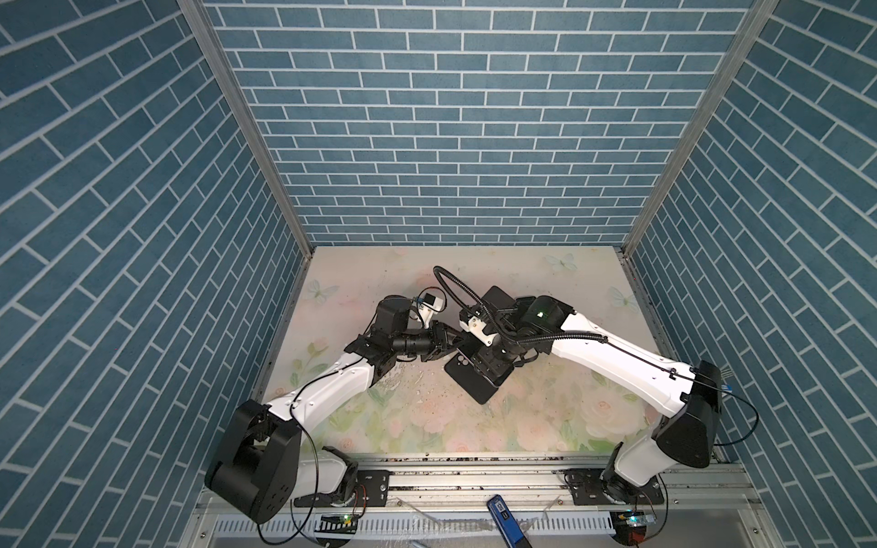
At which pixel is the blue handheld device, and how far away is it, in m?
(512, 534), 0.693 m
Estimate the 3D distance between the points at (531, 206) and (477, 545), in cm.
92.9
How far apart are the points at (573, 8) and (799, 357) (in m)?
0.84
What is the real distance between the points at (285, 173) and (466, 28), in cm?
65.9
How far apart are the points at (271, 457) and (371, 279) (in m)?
0.76
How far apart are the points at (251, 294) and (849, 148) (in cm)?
131.1
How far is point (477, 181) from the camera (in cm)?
105.5
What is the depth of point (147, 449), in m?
0.61
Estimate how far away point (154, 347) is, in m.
0.63
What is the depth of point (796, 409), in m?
0.66
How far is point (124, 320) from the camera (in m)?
0.57
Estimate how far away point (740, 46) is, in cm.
75.9
